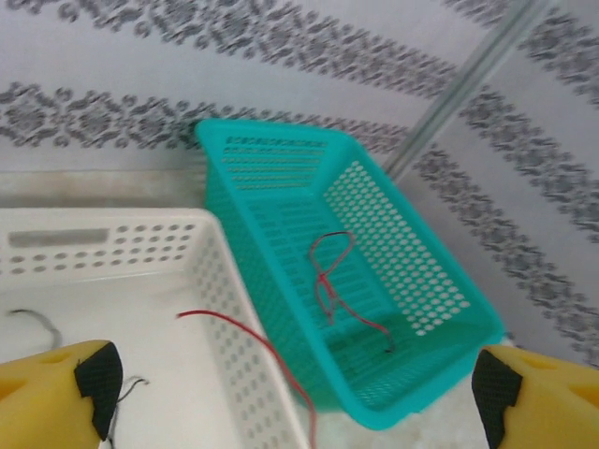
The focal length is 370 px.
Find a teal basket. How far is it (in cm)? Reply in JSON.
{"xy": [287, 184], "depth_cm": 54.8}
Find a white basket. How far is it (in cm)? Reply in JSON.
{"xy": [110, 273], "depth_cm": 34.5}
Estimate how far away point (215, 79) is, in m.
0.418
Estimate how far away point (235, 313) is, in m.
0.317
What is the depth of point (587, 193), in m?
0.550
